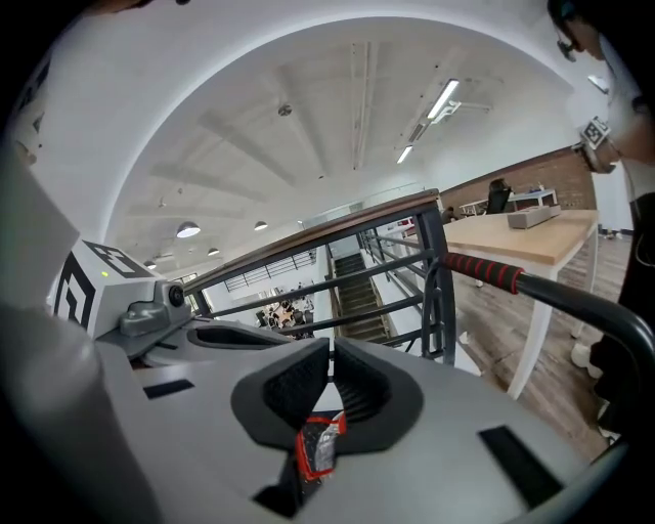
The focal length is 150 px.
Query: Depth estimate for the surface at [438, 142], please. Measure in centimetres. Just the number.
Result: 367.3
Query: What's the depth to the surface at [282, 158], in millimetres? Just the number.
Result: 3964
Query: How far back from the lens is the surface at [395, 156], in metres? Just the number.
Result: 5.018
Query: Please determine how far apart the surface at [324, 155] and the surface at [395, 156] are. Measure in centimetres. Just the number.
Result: 286.0
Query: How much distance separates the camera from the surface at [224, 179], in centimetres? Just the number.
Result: 380.6
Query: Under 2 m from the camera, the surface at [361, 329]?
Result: No
